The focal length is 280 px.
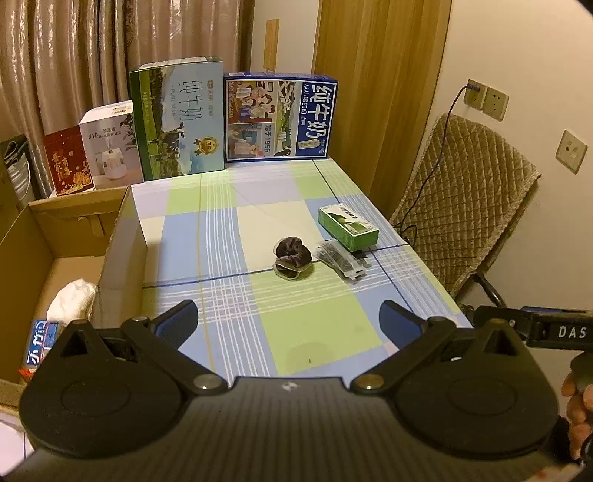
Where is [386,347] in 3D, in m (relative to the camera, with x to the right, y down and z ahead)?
(0.133, 0.155, 0.342)

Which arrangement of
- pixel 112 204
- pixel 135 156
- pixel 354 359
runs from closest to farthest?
pixel 354 359
pixel 112 204
pixel 135 156

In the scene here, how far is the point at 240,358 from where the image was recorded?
1.042 feet

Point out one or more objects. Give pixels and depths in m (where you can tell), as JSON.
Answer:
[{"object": "green box", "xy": [348, 226], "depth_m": 0.464}, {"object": "checked table", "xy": [319, 334], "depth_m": 0.356}, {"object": "clear packet", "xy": [341, 261]}, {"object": "cardboard box", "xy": [122, 237], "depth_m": 0.307}, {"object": "dark scrunchie", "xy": [293, 256], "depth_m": 0.417}]

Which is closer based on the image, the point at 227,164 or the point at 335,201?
the point at 335,201

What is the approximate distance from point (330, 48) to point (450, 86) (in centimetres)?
47.8

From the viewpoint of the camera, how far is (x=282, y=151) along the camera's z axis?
2.329 ft

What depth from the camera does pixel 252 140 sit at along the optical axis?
2.200 feet

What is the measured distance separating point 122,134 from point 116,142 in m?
0.03

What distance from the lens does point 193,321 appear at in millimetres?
126

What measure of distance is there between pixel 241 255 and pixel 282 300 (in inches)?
4.39

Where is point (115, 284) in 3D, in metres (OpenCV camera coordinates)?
(-0.195, 0.056, 0.262)

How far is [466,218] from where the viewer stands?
75.6cm

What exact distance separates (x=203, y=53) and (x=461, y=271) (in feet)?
5.07

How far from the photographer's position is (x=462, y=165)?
2.462 ft

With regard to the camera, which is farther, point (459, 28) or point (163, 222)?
point (459, 28)

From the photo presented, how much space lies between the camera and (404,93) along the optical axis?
31.81 inches

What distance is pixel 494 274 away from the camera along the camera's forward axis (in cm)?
74.5
